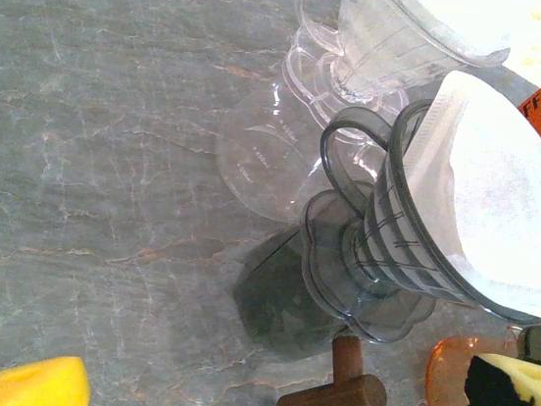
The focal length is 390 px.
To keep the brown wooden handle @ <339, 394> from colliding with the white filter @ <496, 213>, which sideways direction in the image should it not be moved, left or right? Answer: right
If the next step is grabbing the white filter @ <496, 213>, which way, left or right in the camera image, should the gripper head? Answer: right
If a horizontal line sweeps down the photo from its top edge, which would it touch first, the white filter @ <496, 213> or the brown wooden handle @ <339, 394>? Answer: the white filter
